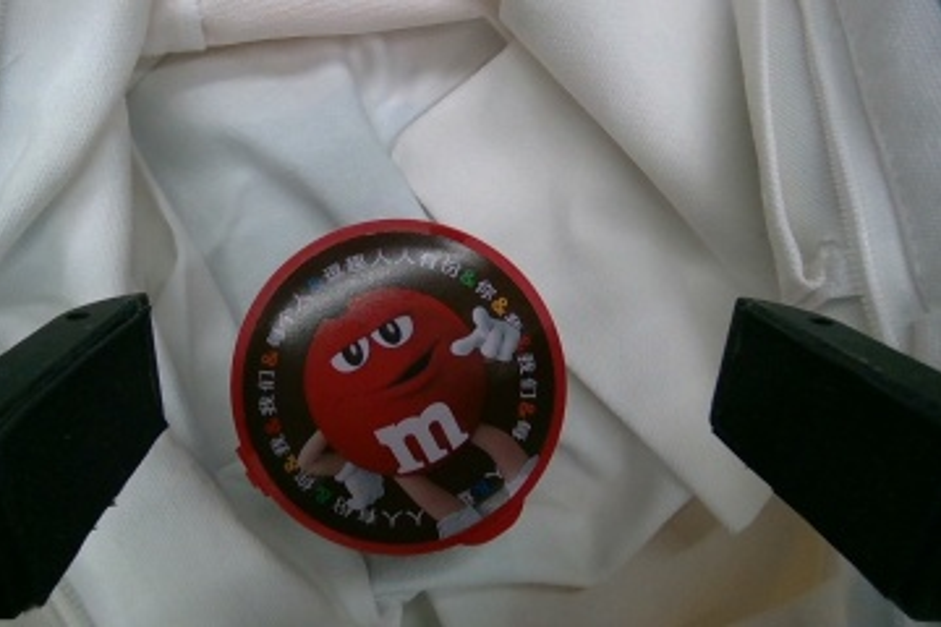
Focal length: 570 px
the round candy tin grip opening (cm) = 6.0
